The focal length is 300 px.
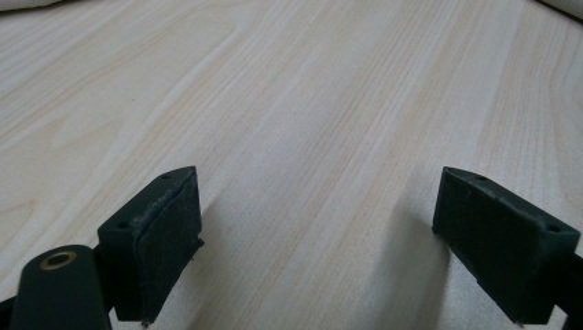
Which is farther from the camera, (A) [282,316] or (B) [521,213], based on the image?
(A) [282,316]

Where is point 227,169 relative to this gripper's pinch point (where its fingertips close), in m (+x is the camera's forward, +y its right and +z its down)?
(0.002, -0.034, -0.006)

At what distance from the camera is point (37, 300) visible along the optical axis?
0.158 feet

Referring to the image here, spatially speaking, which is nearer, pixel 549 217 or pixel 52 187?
pixel 549 217

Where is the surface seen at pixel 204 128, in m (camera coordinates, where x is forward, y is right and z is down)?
(0.124, -0.036, -0.015)

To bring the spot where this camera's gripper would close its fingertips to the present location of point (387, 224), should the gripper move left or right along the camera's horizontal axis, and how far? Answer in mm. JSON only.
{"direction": "right", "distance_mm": 24}

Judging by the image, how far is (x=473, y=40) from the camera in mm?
149

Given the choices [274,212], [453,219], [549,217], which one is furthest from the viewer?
[274,212]

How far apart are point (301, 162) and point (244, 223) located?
0.032m

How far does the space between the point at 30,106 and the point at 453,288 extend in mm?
181

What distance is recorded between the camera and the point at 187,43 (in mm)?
148

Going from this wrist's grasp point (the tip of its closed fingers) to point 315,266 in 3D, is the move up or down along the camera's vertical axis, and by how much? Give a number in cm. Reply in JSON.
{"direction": "down", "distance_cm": 2.6}

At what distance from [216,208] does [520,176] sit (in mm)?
116

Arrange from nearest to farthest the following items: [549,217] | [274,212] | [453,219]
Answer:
1. [549,217]
2. [453,219]
3. [274,212]

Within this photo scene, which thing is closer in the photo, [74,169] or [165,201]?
[165,201]

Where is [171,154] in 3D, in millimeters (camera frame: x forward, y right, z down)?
(118, -48, -4)

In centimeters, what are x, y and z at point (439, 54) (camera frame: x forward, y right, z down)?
(14.4, 7.2, -5.4)

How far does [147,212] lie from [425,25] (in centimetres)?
15.8

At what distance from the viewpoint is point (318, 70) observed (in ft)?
0.457

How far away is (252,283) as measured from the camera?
0.316ft

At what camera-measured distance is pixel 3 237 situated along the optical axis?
103mm

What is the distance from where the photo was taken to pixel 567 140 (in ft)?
0.396

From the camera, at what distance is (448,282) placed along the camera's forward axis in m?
0.096

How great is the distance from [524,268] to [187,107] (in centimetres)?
12.4

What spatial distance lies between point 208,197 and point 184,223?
31 mm

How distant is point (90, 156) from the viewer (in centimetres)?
11.8

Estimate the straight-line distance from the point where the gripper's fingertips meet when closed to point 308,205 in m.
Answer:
0.009
